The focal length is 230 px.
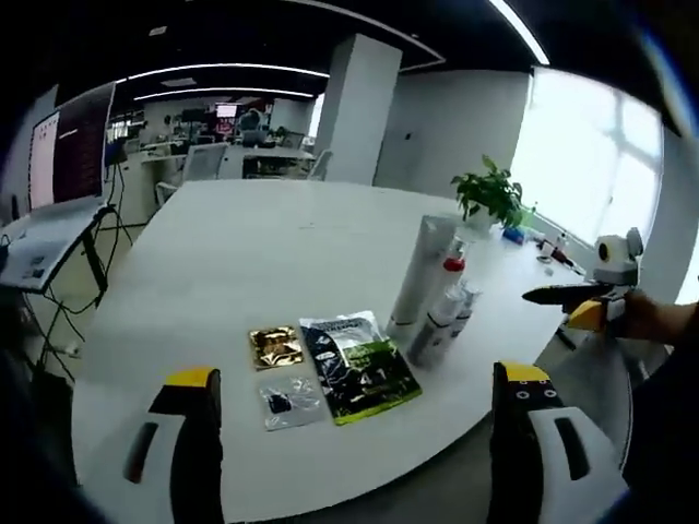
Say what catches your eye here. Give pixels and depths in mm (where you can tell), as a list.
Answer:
- white tube (419, 273): 266 mm
- larger dark-and-green pouch (355, 366): 264 mm
- gold sachet (274, 345): 270 mm
- small clear sachet (288, 399)

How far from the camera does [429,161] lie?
9.604 ft

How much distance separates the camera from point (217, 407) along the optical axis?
7.6 cm

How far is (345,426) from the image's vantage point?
0.647 feet

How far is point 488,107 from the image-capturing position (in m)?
1.985

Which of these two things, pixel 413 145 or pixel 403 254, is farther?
pixel 413 145

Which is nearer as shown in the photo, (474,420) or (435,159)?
(474,420)

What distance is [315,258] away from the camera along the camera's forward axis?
0.478 metres

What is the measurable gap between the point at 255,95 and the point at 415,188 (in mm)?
4711

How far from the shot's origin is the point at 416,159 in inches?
122.67

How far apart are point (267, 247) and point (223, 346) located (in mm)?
271

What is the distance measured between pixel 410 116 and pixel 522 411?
3.936 metres

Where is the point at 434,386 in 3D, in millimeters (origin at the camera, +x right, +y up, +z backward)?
(104, -162, -256)

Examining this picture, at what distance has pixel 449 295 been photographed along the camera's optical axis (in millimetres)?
233

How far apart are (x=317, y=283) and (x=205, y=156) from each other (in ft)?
5.462

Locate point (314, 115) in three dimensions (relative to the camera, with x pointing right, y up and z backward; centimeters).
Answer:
(-107.3, 393.1, -523.4)

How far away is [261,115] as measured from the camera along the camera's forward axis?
3704 mm

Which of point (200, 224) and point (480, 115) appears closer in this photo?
point (200, 224)
